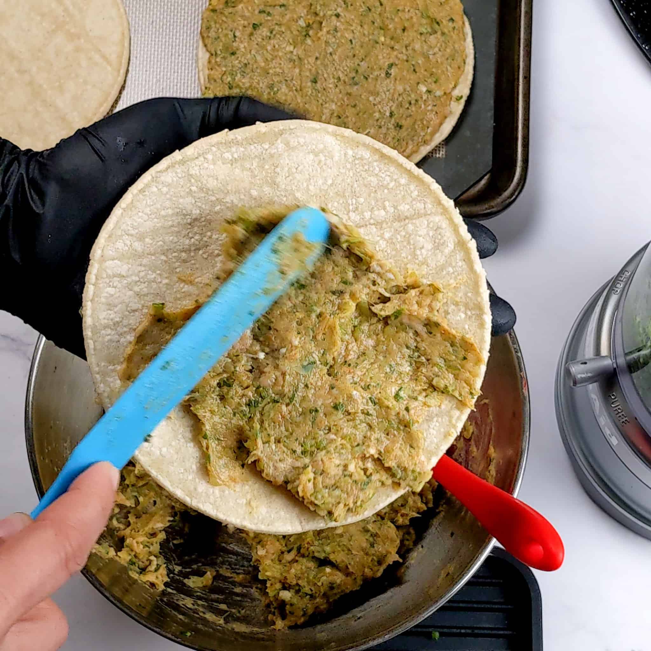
Q1. how far between the corn tortilla at x=191, y=247 and the blue silicone spatula at x=193, y=351
a. 8.5 centimetres
b. 5.2 centimetres
A1. b. 5.2 centimetres

Q2. i wonder if the corn tortilla at x=191, y=247 is wider than 6 centimetres
a. Yes
b. No
A2. a. Yes

Q3. Depth reading at the corn tortilla at x=191, y=247?
a. 19.2 centimetres
b. 36.6 centimetres
c. 69.8 centimetres
d. 133.0 centimetres
A3. b. 36.6 centimetres

Q4. How far is the red spatula handle at x=504, y=517 from me, looking through this camera?
a. 37.8 centimetres
b. 75.8 centimetres
A4. a. 37.8 centimetres

